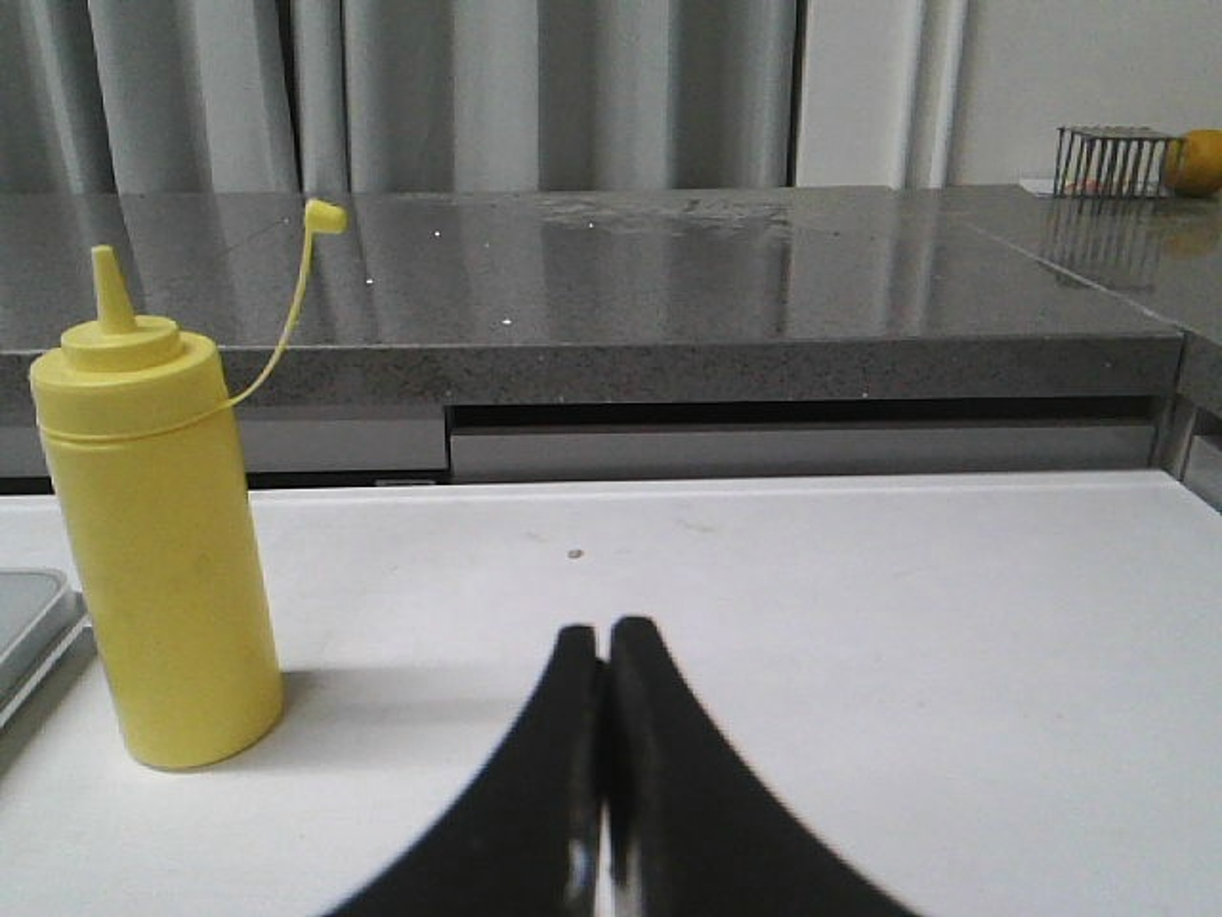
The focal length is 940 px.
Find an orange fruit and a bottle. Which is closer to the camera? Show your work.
Orange fruit: pixel (1194, 157), depth ≈ 99.9 cm
Bottle: pixel (138, 430), depth ≈ 31.4 cm
Depths: 31.4 < 99.9
Answer: bottle
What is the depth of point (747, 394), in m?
0.579
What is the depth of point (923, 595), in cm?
48.2
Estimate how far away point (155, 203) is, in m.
1.053
